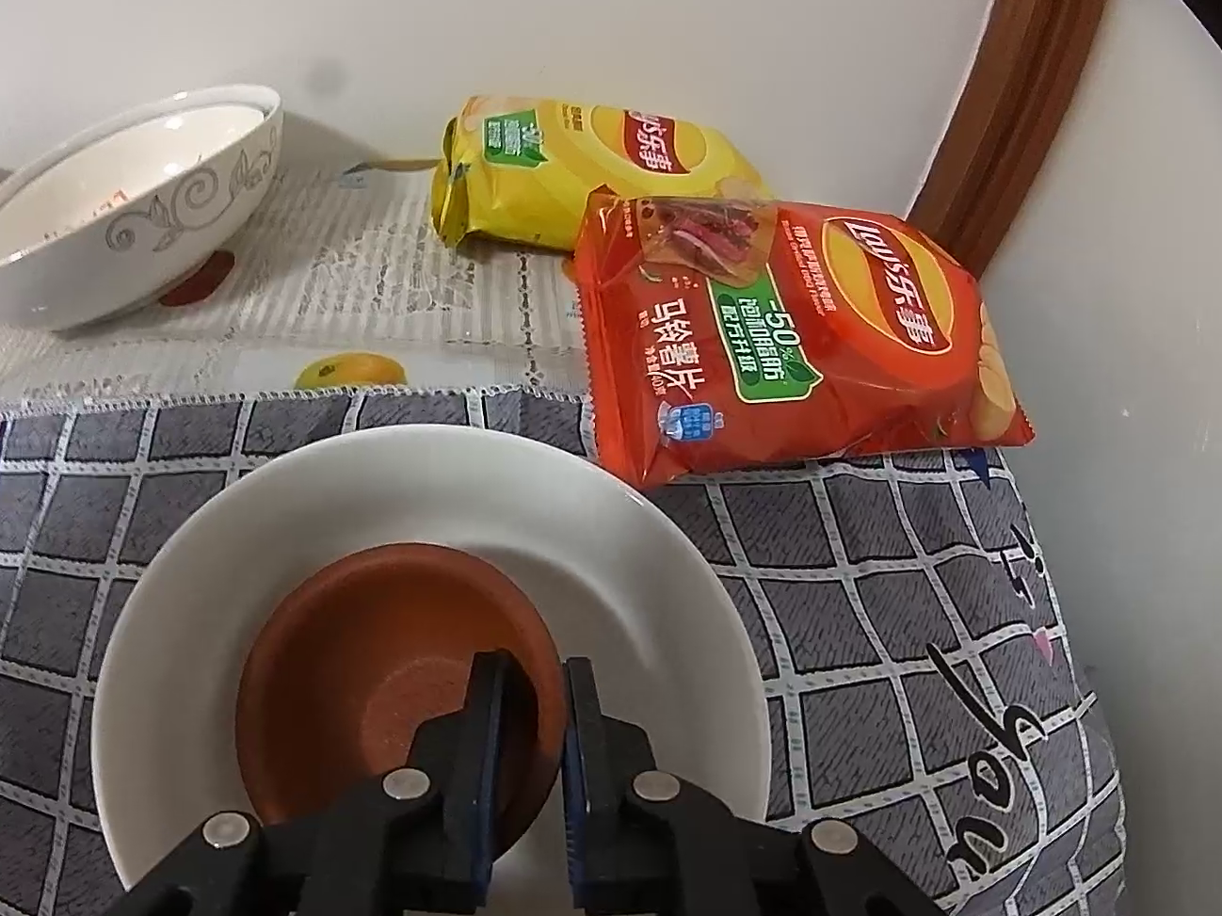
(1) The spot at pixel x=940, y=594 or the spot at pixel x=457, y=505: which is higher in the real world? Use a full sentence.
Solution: Of the spot at pixel x=940, y=594 and the spot at pixel x=457, y=505, the spot at pixel x=457, y=505 is higher.
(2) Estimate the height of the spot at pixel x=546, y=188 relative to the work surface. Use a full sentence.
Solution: Relative to the work surface, the height of the spot at pixel x=546, y=188 is 4.2 cm.
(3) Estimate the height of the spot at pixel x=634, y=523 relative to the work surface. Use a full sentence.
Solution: Measured up from the work surface, the spot at pixel x=634, y=523 is at 4.8 cm.
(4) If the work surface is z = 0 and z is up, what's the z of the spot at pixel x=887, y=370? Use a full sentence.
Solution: Measured up from the work surface, the spot at pixel x=887, y=370 is at 5.0 cm.
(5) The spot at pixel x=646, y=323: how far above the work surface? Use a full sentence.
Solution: Relative to the work surface, the height of the spot at pixel x=646, y=323 is 4.4 cm.
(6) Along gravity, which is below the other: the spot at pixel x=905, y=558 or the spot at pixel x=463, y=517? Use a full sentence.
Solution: Of the spot at pixel x=905, y=558 and the spot at pixel x=463, y=517, the spot at pixel x=905, y=558 is lower.
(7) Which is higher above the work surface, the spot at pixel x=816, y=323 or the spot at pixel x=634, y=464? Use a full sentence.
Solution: Of the spot at pixel x=816, y=323 and the spot at pixel x=634, y=464, the spot at pixel x=816, y=323 is higher.
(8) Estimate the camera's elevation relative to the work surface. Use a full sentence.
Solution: The lens's height over the work surface is 14.0 cm.
